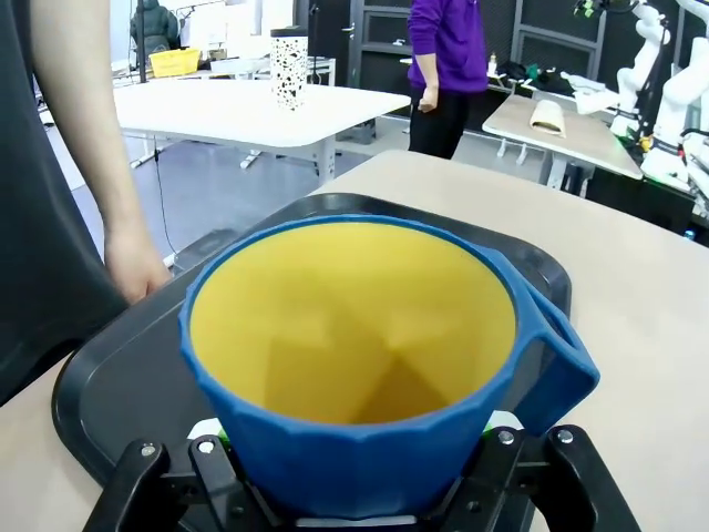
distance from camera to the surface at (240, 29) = 3.24 meters
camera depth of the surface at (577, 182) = 2.14 meters
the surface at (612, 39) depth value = 2.85 meters
